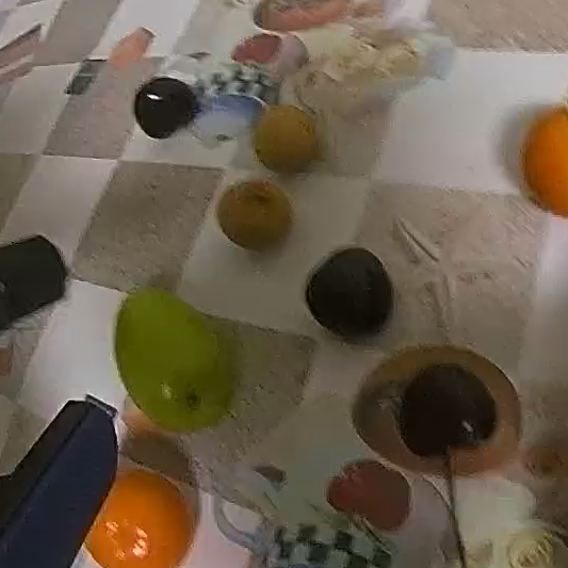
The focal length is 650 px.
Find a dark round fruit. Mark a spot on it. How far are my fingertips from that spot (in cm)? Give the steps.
Where the fingertips would meet: at (384, 403), depth ≈ 12.9 cm
Dark round fruit: at (349, 291), depth ≈ 19.7 cm
Ahead = object depth − fingertip depth = 19.7 − 12.9 = 6.8 cm
Right of the fingertips ≈ -1.0 cm
Down from the fingertips ≈ -1.6 cm
Distance = √(ahead² + right² + down²) = √(6.8² + (-1.0)² + (-1.6)²) = 7.1 cm
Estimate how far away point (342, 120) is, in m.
0.26
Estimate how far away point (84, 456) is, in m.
0.09
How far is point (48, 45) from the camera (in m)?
0.37
